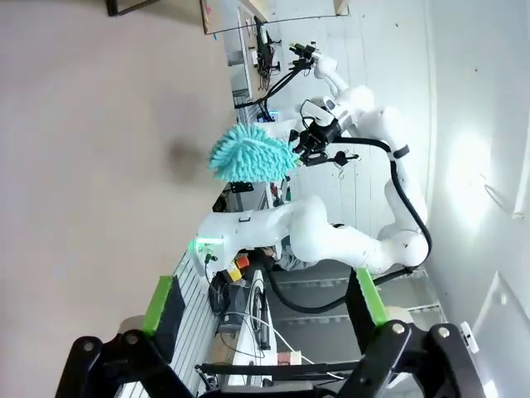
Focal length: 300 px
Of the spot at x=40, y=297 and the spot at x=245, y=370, the spot at x=245, y=370 is higher.
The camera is 0.246 m above the table.
